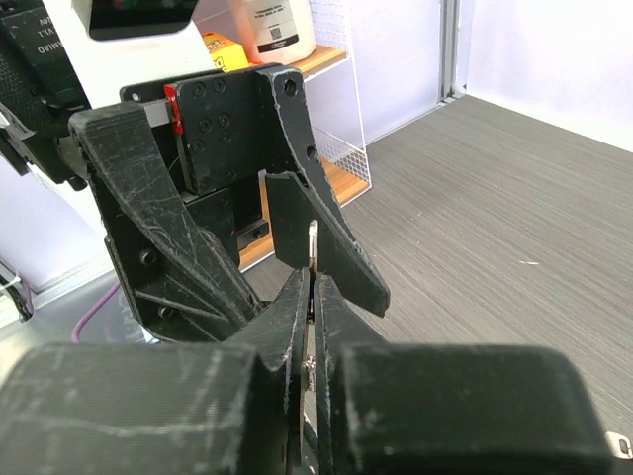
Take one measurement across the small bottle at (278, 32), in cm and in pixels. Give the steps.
True size ≈ 10.8 cm
Edge pixels: (239, 32), (314, 32)
Size in the image = 314 − 239 = 75 px
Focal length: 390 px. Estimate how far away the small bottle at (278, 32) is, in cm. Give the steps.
Distance = focal length × true size ÷ size in the image = 390 × 10.8 ÷ 75 = 56.2 cm
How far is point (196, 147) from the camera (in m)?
0.17
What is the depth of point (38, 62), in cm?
17.5
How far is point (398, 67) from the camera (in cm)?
86.4
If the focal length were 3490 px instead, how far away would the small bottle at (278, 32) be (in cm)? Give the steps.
Distance = focal length × true size ÷ size in the image = 3490 × 10.8 ÷ 75 = 502.6 cm
